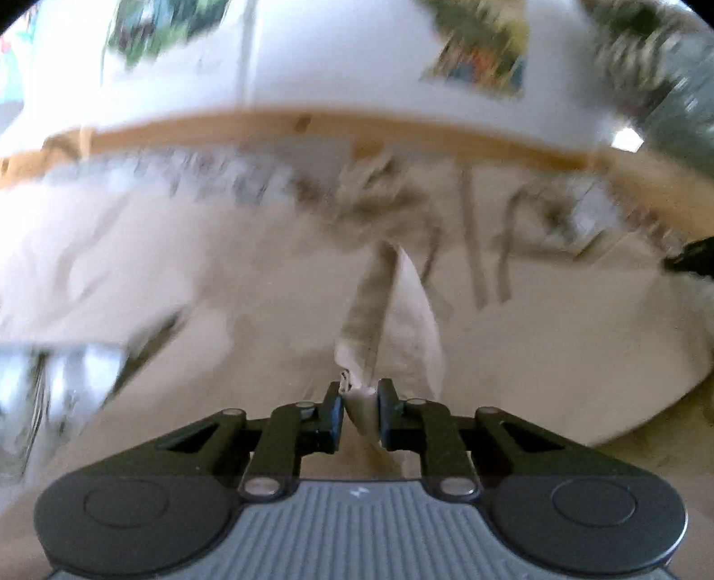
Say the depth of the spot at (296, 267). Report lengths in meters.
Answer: 0.326
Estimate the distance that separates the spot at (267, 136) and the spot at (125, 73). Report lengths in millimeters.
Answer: 380
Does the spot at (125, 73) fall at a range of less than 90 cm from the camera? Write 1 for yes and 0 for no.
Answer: 1
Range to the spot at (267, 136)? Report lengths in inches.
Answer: 20.8
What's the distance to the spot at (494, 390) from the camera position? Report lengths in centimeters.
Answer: 18.9
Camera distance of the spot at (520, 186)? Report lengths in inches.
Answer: 16.1
